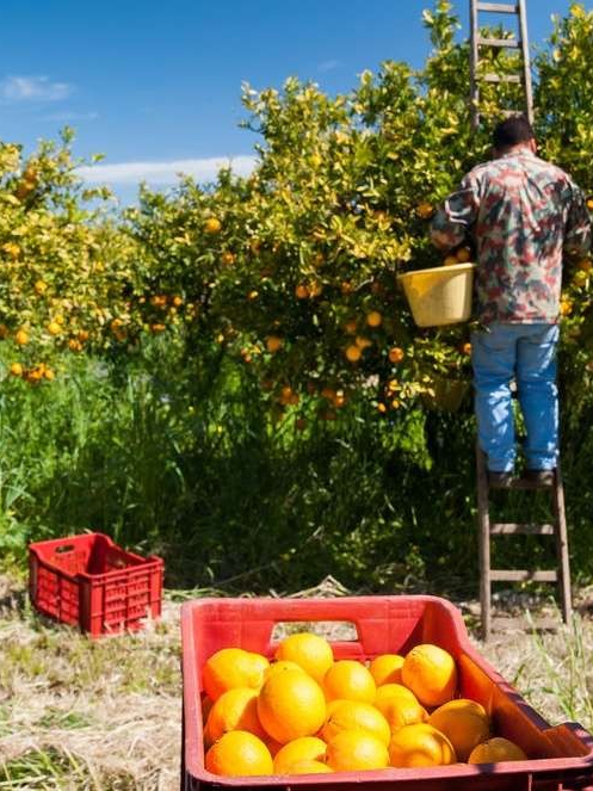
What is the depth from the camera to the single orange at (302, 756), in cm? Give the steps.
Edge pixels: (273, 763), (326, 745)
Physical size across the view ≈ 8.3 cm
Size in the image = √((326 − 273)² + (763 − 745)²) = 56 px
Focal length ≈ 990 px
Depth = focal length × physical size ÷ size in the image = 990 × 8.3 ÷ 56 = 146.7 cm
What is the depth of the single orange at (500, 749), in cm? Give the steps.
Edge pixels: (467, 760), (525, 753)
Physical size across the view ≈ 8.5 cm
Size in the image = √((525 − 467)² + (760 − 753)²) = 58 px
Depth = focal length × physical size ÷ size in the image = 990 × 8.5 ÷ 58 = 145.1 cm
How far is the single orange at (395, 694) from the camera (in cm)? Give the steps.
Edge pixels: (374, 703), (413, 694)
Physical size across the view ≈ 6.9 cm
Size in the image = √((413 − 374)² + (703 − 694)²) = 40 px
Depth = focal length × physical size ÷ size in the image = 990 × 6.9 ÷ 40 = 170.8 cm
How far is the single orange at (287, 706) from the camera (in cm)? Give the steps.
Edge pixels: (290, 668), (290, 741)
Physical size across the view ≈ 11.5 cm
Size in the image = 741 − 668 = 73 px
Depth = focal length × physical size ÷ size in the image = 990 × 11.5 ÷ 73 = 156.0 cm
